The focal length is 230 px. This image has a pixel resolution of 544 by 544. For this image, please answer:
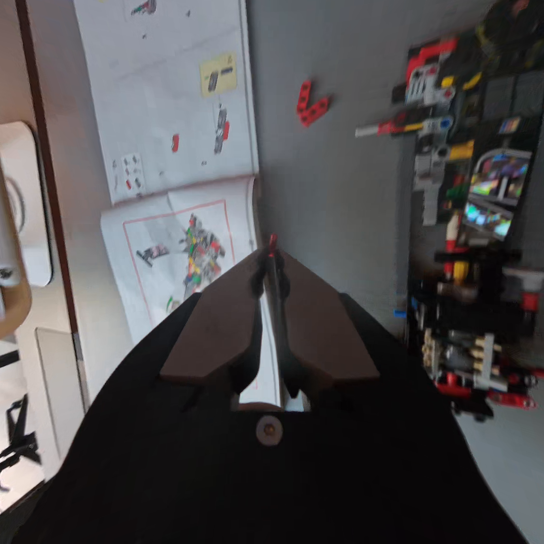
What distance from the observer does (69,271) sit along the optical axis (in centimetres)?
33.5

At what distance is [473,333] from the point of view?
0.439 ft

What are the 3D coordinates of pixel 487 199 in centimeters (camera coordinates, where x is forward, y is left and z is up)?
(12.0, -11.3, 3.8)

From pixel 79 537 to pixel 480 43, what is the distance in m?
0.217

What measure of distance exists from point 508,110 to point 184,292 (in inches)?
10.61

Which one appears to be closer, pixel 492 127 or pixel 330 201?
pixel 492 127

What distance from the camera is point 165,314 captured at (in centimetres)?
26.5

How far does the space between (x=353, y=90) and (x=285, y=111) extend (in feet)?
0.179

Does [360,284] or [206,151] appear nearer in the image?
[360,284]

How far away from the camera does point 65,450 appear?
1.354ft

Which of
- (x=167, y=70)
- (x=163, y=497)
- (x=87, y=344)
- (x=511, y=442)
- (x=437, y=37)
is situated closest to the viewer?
(x=163, y=497)

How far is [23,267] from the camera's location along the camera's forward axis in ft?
0.867

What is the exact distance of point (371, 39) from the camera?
167mm

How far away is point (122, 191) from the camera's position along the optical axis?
26.4 cm

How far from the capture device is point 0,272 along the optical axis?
243mm

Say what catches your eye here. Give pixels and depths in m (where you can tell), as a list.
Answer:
- grey desk (323, 191): 0.195 m
- small red plastic pin (273, 242)

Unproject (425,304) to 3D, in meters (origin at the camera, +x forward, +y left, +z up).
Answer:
(0.141, -0.095, -0.020)

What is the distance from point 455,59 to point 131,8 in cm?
29.5
